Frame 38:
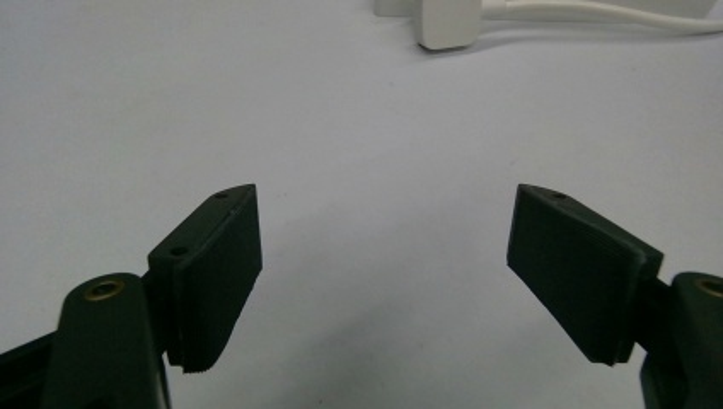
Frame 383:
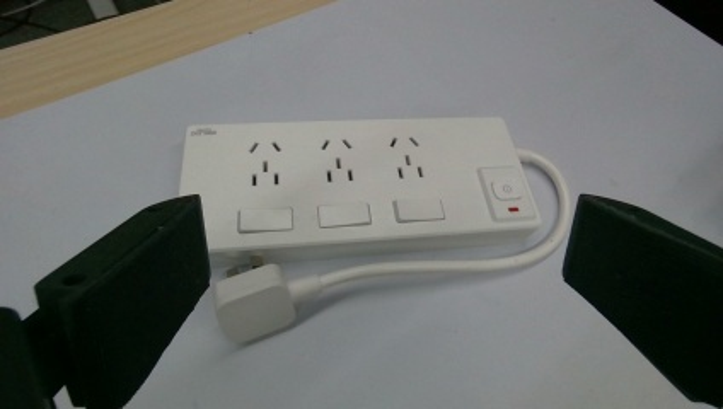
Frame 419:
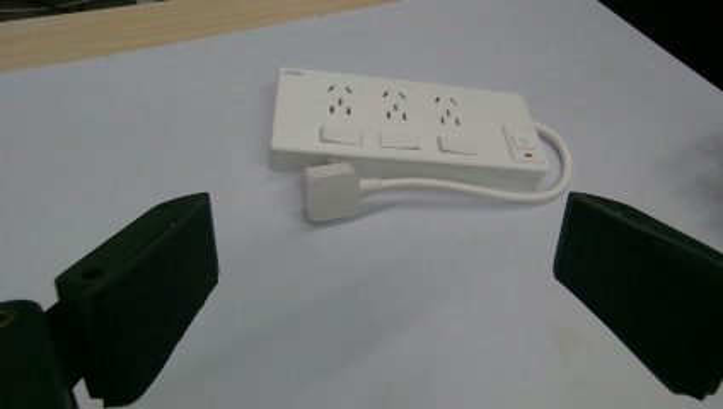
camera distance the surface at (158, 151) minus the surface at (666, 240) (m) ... 0.193
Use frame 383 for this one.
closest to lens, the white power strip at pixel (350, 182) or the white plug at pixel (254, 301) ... white plug
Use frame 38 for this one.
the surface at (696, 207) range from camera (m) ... 0.162
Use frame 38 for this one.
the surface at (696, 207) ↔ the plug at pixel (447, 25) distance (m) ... 0.153
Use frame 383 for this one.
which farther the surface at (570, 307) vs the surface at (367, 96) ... surface at (367, 96)
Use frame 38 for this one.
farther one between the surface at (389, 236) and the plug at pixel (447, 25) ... plug at pixel (447, 25)
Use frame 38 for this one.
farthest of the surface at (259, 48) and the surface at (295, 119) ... surface at (259, 48)
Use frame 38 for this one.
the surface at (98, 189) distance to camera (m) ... 0.170
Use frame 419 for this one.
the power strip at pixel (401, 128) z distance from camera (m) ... 0.281
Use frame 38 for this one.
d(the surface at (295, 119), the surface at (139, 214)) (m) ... 0.086
